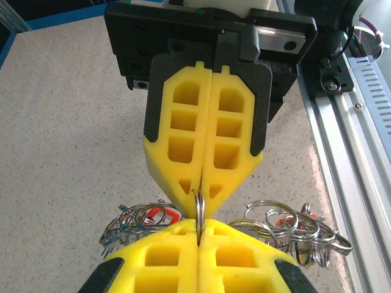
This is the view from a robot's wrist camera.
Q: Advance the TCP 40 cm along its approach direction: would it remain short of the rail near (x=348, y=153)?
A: no
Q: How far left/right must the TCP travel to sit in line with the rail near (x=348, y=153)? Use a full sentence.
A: Seen from the wrist camera, the rail near (x=348, y=153) is offset from the fingertips by 21.9 cm right.
